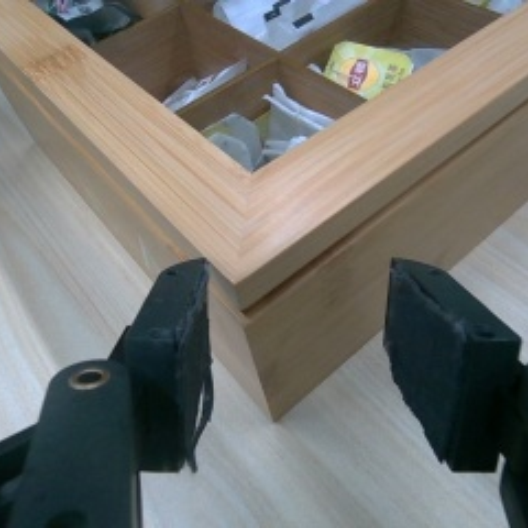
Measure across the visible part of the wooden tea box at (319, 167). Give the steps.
Physical span ≈ 13.4 cm
Opposite edges: (319, 29), (319, 381)
Apparent span = 381 − 29 = 352 px
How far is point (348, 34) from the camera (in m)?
0.193
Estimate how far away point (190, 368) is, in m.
0.075
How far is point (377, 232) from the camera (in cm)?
13.2
